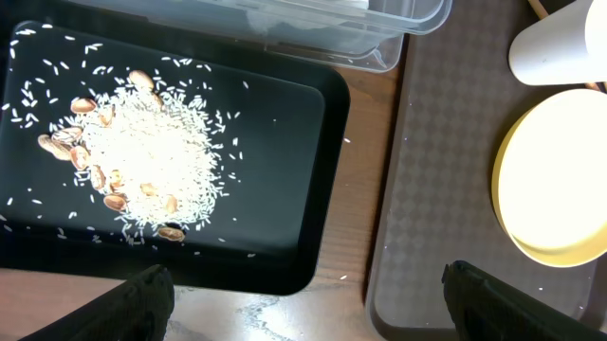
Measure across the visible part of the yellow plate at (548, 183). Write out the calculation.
Physical size ≈ 17.5 cm
Edges: (549, 98), (549, 264)
Size in pixels = 264 - 98 = 166 px
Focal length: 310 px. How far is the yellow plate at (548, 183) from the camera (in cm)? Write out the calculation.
Depth = focal length * physical size / size in pixels = 310 * 17.5 / 166 = 32.7 cm
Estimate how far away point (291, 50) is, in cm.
26.7
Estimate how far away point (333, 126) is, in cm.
27.5
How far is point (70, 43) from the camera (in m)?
0.24
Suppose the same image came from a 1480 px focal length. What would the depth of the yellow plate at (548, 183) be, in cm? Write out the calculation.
Depth = focal length * physical size / size in pixels = 1480 * 17.5 / 166 = 156.0 cm
